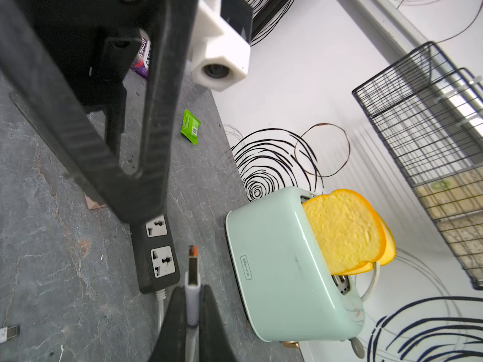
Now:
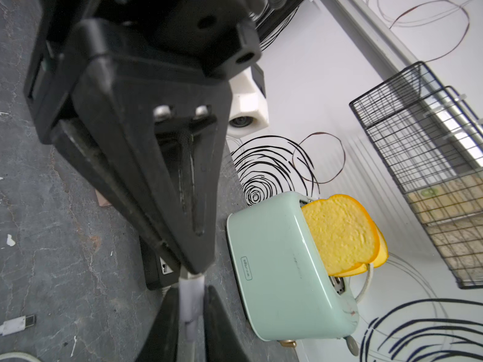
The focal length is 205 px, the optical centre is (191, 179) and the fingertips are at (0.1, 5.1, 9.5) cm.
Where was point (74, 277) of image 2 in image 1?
[61, 284]
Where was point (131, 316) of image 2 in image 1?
[122, 322]
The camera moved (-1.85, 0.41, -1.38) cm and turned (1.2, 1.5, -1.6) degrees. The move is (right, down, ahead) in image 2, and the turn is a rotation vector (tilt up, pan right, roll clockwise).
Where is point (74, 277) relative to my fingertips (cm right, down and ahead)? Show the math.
Match in image 1: (61, 284)
Lens distortion: small
With the camera's turn undone = (61, 284) rotated by (-1.2, -1.5, 1.6) degrees = (49, 288)
Disparity in x = 49 - 74 = -25 px
Pixels from centre = 49 - 191 = -142 px
Depth = (focal length * move right - pixels from centre * move ahead) / disparity = (205 * (-1.85) - (-142) * (-1.38)) / (-25) = (-379.25 - 195.96) / (-25) = -575.21 / (-25) = 23.0 cm
Right of the camera ~ -13.2 cm
Down from the camera ~ 10.3 cm
From the fingertips = (right, down, depth) - fingertips = (-13.2, 10.3, 23.0) - (0.1, 5.1, 9.5) = (-13.3, 5.2, 13.5) cm
Between the fingers? no
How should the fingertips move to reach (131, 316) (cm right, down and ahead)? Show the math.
Match in image 1: (122, 322)
Lens distortion: small
With the camera's turn undone = (122, 322) rotated by (-1.2, -1.5, 1.6) degrees = (111, 328)
Disparity in x = 111 - 131 = -20 px
Pixels from centre = 111 - 191 = -80 px
Depth = (focal length * move right - pixels from centre * move ahead) / disparity = (205 * (-1.85) - (-80) * (-1.38)) / (-20) = (-379.25 - 110.4) / (-20) = -489.65 / (-20) = 24.5 cm
Right of the camera ~ -7.2 cm
Down from the camera ~ 15.4 cm
From the fingertips = (right, down, depth) - fingertips = (-7.2, 15.4, 24.5) - (0.1, 5.1, 9.5) = (-7.3, 10.3, 15.0) cm
Between the fingers? no
